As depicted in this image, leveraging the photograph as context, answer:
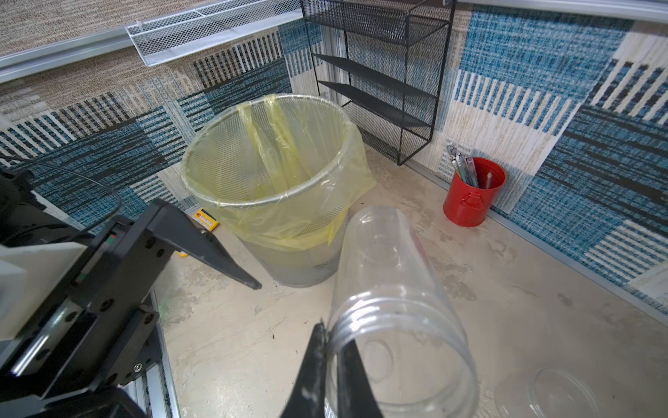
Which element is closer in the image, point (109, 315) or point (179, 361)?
point (109, 315)

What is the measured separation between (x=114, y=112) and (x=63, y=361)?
1.977ft

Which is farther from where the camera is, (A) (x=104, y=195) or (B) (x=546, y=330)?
(A) (x=104, y=195)

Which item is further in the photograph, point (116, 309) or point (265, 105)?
point (265, 105)

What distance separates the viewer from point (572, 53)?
352mm

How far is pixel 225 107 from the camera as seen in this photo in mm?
677

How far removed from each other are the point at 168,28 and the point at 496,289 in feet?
2.686

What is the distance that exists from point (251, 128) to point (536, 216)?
24.47 inches

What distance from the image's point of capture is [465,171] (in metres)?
0.443

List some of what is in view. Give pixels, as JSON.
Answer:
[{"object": "large clear jar", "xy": [390, 289]}]

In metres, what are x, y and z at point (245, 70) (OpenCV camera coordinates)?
(-0.237, -0.355, 0.658)

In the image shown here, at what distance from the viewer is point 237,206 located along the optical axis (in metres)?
0.280

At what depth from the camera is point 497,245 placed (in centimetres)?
50.4

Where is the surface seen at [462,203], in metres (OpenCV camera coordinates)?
(0.282, -0.007, 0.501)

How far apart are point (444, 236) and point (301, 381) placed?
21.25 inches

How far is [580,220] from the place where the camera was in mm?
447

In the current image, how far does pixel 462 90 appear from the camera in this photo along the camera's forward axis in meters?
0.508

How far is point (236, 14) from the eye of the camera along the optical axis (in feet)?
1.799
